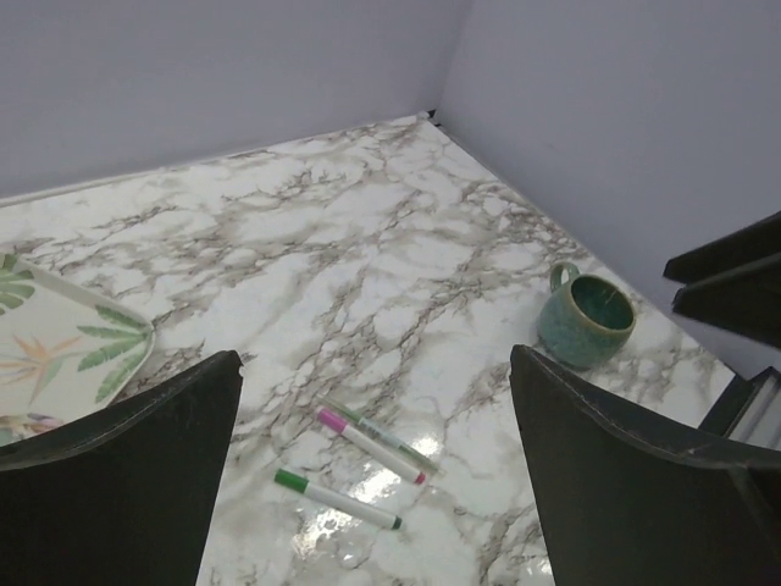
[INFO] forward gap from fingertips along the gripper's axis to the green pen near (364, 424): 13.4 cm
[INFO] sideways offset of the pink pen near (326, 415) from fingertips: 6.2 cm to the left
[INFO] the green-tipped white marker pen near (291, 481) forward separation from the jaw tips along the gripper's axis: 7.0 cm
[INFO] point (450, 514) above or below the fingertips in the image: below
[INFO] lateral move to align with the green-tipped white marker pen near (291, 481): 8.8 cm to the left
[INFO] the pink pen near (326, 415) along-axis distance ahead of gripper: 13.9 cm
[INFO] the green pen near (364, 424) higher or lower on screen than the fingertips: lower
